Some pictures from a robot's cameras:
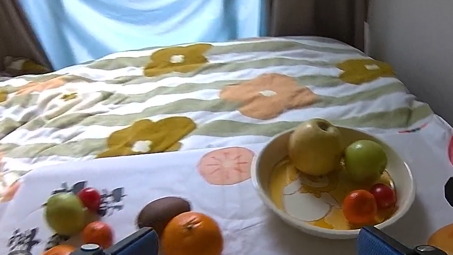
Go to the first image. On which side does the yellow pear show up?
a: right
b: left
a: right
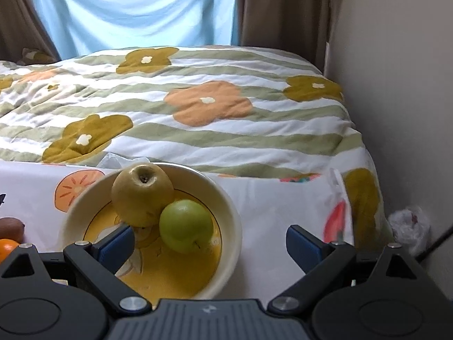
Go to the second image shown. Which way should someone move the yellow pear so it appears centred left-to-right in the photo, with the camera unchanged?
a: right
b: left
a: right
